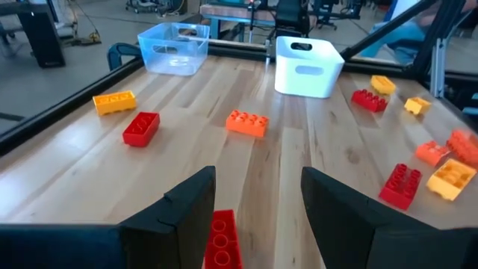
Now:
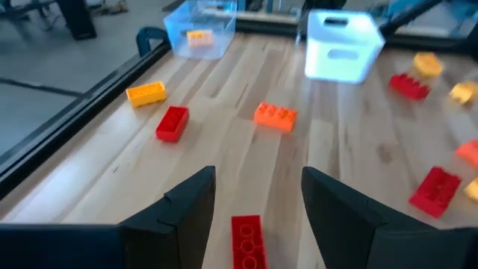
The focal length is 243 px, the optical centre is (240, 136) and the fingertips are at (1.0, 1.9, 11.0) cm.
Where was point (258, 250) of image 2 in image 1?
[231, 245]
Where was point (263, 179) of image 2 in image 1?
[236, 179]
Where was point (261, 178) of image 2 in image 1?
[234, 178]
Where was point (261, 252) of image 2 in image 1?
[235, 246]
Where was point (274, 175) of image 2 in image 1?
[247, 176]
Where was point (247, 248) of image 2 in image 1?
[219, 243]
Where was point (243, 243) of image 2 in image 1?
[216, 238]
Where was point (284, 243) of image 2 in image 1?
[259, 240]
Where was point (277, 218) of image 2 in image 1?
[251, 215]
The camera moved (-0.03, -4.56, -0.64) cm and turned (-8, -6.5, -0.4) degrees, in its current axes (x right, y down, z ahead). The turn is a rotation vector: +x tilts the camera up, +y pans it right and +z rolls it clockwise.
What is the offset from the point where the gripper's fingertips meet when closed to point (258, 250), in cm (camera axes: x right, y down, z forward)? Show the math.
In image 1: (231, 245)
Lens distortion: small
Without the rotation = (231, 245) rotated by (8, 6.5, 0.4) degrees = (258, 207)
Disparity in y = 207 - 250 = -43 px
Pixels from centre = 207 - 136 = 71 px
Depth = (focal length × move down - pixels from centre × move ahead) / disparity = (243 × (-4.56) - 71 × (-0.64)) / (-43) = (-1108.08 - (-45.44)) / (-43) = -1062.64 / (-43) = 24.7 cm
Right of the camera = (x - centre x) × depth / focal length = (258 - 240) × 24.7 / 243 = 1.8 cm
Down from the camera = (y - centre y) × depth / focal length = (250 - 136) × 24.7 / 243 = 11.6 cm
Offset = (right, down, depth) - fingertips = (1.8, 11.6, 24.7) - (1.0, 1.9, 11.0) = (0.8, 9.7, 13.7) cm
Between the fingers? no
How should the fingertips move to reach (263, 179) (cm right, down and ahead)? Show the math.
In image 1: (236, 179)
Lens distortion: small
Without the rotation = (236, 179) rotated by (8, 6.5, 0.4) degrees = (263, 145)
Disparity in y = 145 - 179 = -34 px
Pixels from centre = 145 - 136 = 9 px
Depth = (focal length × move down - pixels from centre × move ahead) / disparity = (243 × (-4.56) - 9 × (-0.64)) / (-34) = (-1108.08 - (-5.76)) / (-34) = -1102.32 / (-34) = 32.4 cm
Right of the camera = (x - centre x) × depth / focal length = (263 - 240) × 32.4 / 243 = 3.1 cm
Down from the camera = (y - centre y) × depth / focal length = (179 - 136) × 32.4 / 243 = 5.7 cm
Offset = (right, down, depth) - fingertips = (3.1, 5.7, 32.4) - (1.0, 1.9, 11.0) = (2.1, 3.8, 21.4) cm
Between the fingers? no
